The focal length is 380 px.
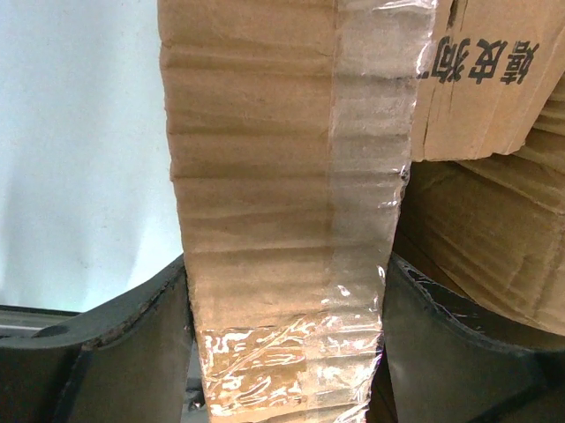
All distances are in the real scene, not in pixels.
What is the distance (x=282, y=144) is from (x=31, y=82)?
0.816 feet

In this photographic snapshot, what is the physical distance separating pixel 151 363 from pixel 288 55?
0.079m

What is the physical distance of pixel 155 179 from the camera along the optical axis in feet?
1.031

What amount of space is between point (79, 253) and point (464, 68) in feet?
1.029

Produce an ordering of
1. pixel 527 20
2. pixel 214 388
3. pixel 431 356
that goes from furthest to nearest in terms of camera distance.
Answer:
pixel 214 388 → pixel 527 20 → pixel 431 356

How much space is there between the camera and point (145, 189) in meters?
0.315

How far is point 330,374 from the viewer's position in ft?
0.462

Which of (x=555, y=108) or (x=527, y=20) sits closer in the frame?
(x=527, y=20)

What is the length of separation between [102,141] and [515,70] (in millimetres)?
274

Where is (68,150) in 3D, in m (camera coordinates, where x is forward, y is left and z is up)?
(0.288, 0.159, 0.046)

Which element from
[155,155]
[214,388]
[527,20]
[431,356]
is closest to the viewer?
[431,356]

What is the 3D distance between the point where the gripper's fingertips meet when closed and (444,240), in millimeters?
101

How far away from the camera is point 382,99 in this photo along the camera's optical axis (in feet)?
0.326

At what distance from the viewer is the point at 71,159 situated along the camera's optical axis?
0.291m

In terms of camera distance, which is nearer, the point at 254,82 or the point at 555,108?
the point at 254,82

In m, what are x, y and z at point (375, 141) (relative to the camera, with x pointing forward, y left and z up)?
(0.104, -0.026, 0.019)

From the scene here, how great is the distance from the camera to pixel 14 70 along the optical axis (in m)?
0.261

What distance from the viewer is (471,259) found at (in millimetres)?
188

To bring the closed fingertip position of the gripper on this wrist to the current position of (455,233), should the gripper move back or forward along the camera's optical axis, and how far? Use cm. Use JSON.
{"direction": "forward", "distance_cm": 4.8}

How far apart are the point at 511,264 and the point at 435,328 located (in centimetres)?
11.1

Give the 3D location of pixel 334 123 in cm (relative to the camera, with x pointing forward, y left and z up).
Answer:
(10.0, -1.4, 2.3)

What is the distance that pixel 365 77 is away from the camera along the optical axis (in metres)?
0.096

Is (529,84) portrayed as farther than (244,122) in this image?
Yes

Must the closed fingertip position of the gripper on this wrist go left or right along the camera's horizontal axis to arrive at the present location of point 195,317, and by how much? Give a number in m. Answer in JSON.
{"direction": "left", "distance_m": 0.031}

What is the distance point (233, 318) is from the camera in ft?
0.394

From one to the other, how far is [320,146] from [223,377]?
8.6 centimetres

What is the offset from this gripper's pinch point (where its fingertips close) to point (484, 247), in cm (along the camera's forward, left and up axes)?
(3.2, -9.5, 0.0)
